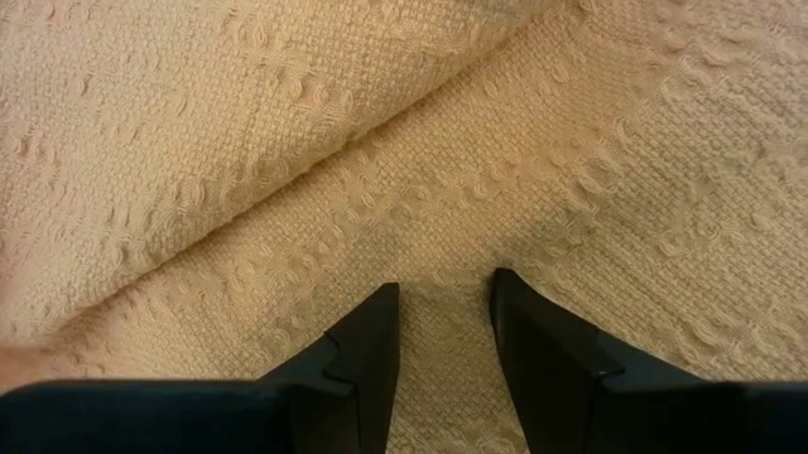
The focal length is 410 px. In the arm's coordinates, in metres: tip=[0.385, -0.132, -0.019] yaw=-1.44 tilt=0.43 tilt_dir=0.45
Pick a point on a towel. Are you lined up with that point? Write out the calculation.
Towel: pixel (441, 303)
Going straight down, the gripper lands at: (445, 302)
Error right in the picture ≈ -0.001 m
Error up in the picture ≈ 0.000 m
Picture right, in the arm's axes = (cos(yaw), sin(yaw)) = (cos(-1.44), sin(-1.44)) = (0.130, -0.991)
Picture up, in the arm's axes = (-sin(yaw), cos(yaw)) = (0.991, 0.130)
Move = error right × picture right + error up × picture up = -0.001 × (0.130, -0.991) + 0.000 × (0.991, 0.130) = (0.000, 0.001) m
New position = tip + move = (0.385, -0.132) + (0.000, 0.001) = (0.385, -0.131) m
Length of the move = √(0.000² + 0.001²) = 0.001 m
Lined up (within 0.02 m)? 0.001 < 0.02, so yes
